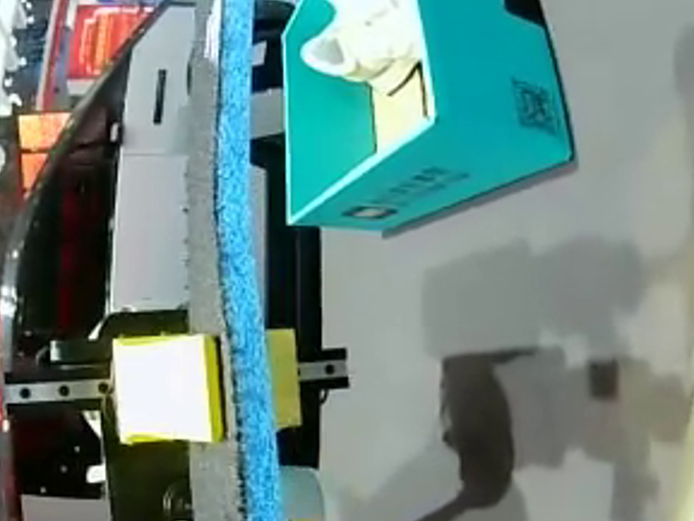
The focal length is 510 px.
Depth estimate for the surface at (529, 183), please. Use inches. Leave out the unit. 17.6
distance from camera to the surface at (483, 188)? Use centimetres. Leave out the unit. 48.7
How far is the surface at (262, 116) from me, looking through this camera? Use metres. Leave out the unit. 0.779
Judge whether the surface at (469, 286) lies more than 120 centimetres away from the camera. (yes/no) no
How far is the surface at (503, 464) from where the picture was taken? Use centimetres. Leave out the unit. 44.9
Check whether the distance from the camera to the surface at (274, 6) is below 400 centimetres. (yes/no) yes
